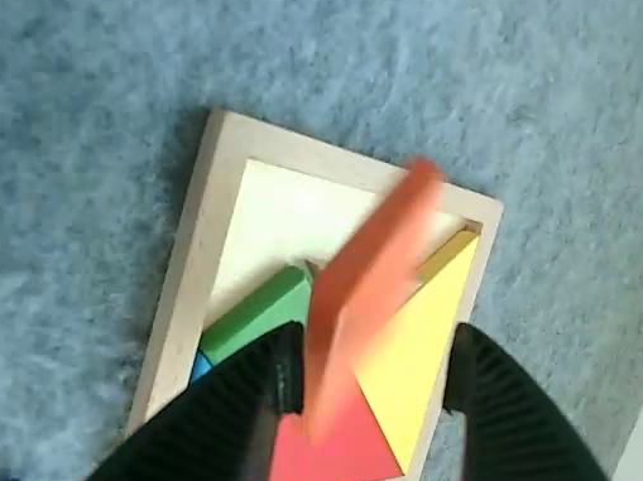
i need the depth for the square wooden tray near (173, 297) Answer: 5.6 inches
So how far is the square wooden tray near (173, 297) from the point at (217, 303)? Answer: 0.6 inches
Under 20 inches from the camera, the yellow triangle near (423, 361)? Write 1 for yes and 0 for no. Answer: 1
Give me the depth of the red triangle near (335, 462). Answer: 7.6 inches
